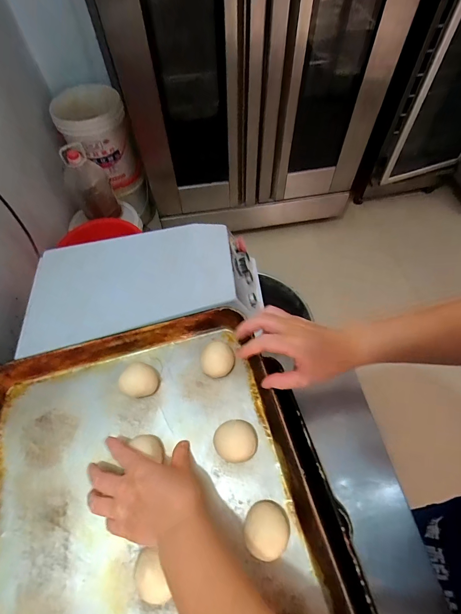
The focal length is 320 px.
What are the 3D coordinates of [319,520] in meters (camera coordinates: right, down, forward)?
(0.105, 0.250, 0.372)

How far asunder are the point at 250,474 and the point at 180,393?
0.492ft

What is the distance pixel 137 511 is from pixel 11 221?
37.91 inches

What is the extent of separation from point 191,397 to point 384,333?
28.5 cm

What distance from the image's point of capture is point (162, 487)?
0.347 m

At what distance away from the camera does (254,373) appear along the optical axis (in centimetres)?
49.3

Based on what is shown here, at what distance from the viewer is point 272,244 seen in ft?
6.718

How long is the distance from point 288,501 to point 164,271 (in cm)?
50.6

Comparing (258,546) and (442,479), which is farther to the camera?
(442,479)

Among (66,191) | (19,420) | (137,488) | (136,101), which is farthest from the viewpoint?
(66,191)

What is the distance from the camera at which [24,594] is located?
36.9 cm

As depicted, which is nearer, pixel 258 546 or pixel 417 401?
pixel 258 546

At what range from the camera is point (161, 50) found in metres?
1.169

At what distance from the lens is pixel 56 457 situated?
44.4 centimetres

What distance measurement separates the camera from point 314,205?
1.709m

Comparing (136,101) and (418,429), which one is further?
(418,429)

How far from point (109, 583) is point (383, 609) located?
0.369m

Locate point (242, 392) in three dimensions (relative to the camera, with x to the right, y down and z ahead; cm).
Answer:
(1.8, 12.9, 48.0)

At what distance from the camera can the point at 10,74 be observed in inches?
54.73

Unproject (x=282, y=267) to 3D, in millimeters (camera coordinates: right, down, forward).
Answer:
(361, -272, 2212)

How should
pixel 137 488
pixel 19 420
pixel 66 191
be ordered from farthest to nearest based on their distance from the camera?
pixel 66 191 → pixel 19 420 → pixel 137 488

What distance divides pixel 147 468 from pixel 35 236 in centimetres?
126.3

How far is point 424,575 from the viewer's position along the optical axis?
1.493ft
